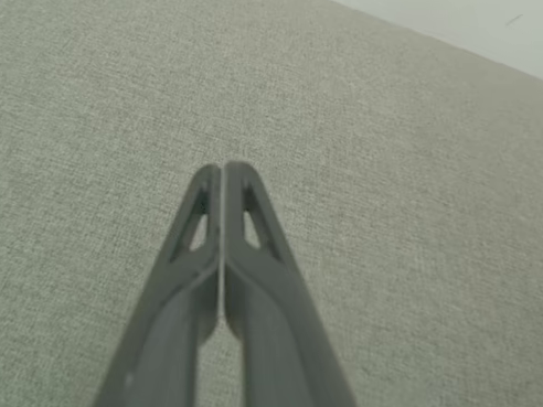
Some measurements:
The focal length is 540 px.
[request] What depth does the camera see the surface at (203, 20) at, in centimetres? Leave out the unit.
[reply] 32.4
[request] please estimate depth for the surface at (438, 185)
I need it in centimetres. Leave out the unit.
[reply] 28.2
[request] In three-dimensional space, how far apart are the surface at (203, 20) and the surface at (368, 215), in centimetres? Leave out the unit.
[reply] 16.5
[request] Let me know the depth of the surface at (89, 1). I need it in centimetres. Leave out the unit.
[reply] 29.8
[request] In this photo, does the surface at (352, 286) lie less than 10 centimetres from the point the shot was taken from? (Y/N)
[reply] N
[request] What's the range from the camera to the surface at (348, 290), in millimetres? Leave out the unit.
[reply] 220
